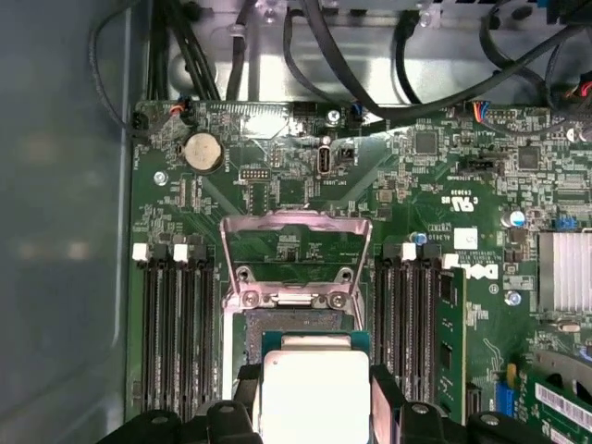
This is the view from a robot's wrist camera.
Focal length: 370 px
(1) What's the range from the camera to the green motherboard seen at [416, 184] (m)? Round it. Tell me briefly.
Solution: I'd say 0.20 metres.
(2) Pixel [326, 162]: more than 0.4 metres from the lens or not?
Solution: no
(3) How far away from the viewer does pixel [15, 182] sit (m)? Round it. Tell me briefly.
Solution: The camera is 0.12 metres from pixel [15, 182].
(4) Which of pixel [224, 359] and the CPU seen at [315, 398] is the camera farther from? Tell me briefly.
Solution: Pixel [224, 359] is the farther one.
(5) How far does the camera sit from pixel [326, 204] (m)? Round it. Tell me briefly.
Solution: Its depth is about 0.20 metres.
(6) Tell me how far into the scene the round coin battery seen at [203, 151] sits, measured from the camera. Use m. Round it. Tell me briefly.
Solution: Looks like 0.20 metres.
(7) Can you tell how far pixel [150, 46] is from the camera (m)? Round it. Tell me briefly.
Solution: Pixel [150, 46] sits about 0.22 metres away.
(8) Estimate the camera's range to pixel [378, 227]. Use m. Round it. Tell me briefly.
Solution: Depth: 0.20 metres.
